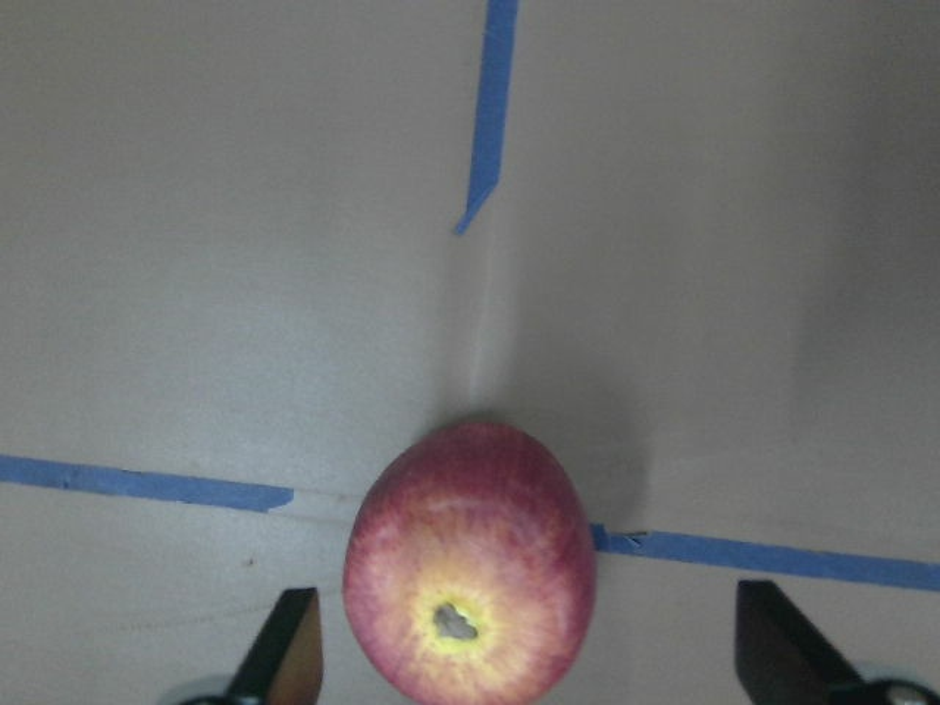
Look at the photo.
> Is the red apple at a distance of less than 3 cm from the tips of the gripper fingers?
yes
